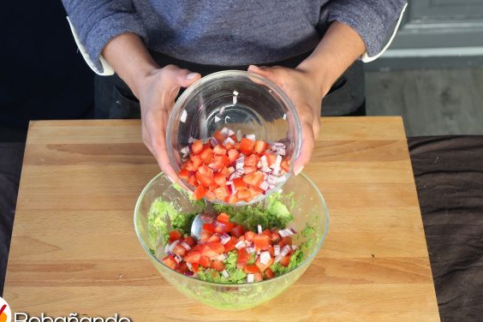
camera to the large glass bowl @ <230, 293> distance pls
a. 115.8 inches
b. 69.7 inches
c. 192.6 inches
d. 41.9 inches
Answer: d
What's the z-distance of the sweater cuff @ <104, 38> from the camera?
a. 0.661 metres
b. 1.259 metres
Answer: b
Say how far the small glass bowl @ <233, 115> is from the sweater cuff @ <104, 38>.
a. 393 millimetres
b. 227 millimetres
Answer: b
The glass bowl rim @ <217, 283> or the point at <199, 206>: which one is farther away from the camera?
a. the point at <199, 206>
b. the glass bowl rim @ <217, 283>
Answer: a
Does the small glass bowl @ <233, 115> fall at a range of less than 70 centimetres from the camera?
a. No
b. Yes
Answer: a
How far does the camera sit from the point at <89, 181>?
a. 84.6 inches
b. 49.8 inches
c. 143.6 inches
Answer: b
